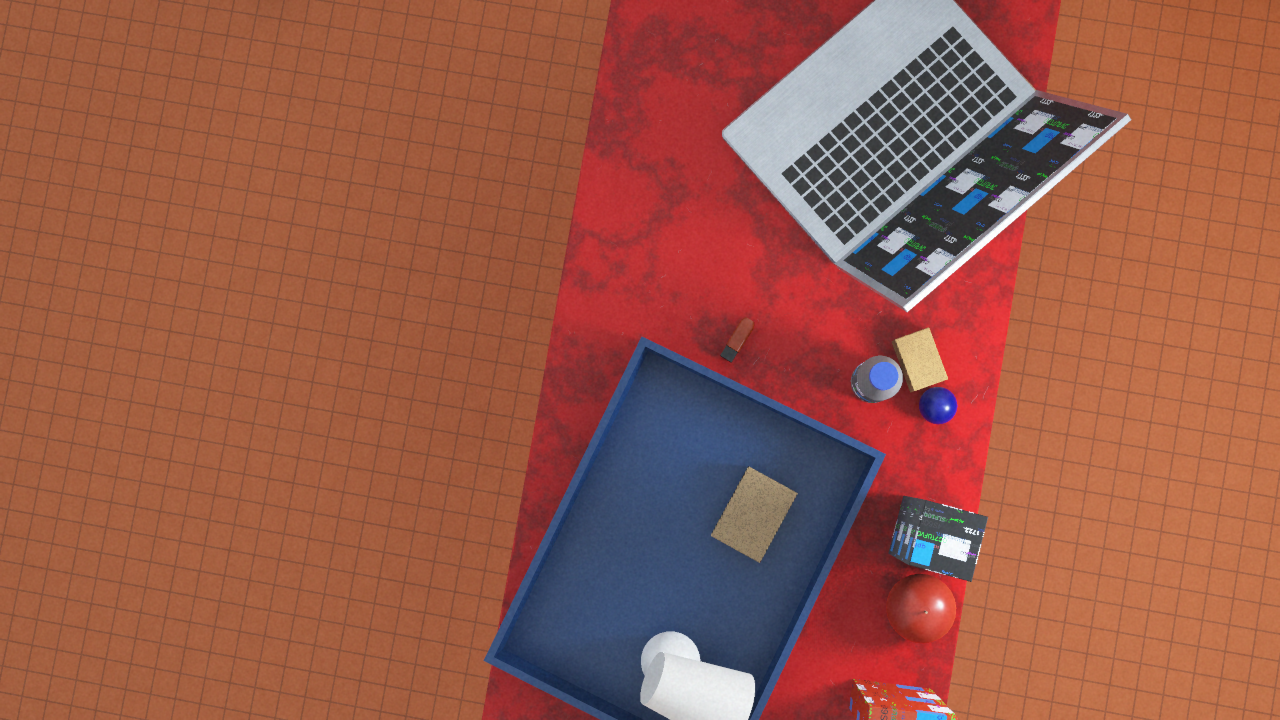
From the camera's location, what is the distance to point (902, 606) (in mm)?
1639

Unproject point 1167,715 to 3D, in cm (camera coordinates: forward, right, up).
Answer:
(232.7, 82.4, -55.5)

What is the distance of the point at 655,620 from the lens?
5.622 feet

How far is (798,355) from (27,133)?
147.4 centimetres

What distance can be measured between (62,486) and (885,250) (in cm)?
148.7

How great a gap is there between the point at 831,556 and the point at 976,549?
7.06 inches

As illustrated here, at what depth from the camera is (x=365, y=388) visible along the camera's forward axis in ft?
7.969

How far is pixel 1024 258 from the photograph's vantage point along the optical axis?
2386 mm

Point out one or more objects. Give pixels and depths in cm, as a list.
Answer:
- bottle [876,379]: 159.2 cm

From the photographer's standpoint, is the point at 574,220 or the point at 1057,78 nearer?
the point at 574,220

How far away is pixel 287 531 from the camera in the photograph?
2420mm

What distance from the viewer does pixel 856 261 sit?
1.689 meters

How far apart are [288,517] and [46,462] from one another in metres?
0.415

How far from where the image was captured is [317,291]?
2.444 meters

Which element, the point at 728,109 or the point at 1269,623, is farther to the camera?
the point at 1269,623

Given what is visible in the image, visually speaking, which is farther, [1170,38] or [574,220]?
[1170,38]

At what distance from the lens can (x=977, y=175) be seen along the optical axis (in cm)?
165.8

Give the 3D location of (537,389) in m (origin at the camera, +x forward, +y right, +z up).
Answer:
(2.414, -0.166, -0.048)
